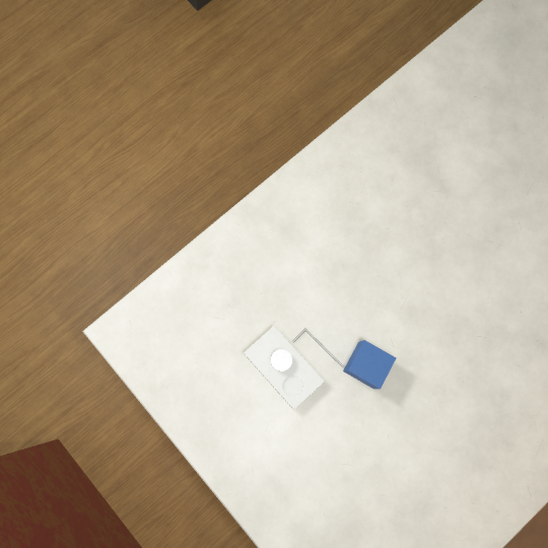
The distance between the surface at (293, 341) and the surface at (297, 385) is 6.0 centimeters.
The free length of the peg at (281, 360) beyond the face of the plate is 1.1 centimeters.
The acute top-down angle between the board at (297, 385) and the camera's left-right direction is 47 degrees.
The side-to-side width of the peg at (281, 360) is 2.8 centimeters.
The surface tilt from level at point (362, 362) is 0 degrees.
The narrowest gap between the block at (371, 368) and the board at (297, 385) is 3.1 centimeters.
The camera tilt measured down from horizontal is 78 degrees.
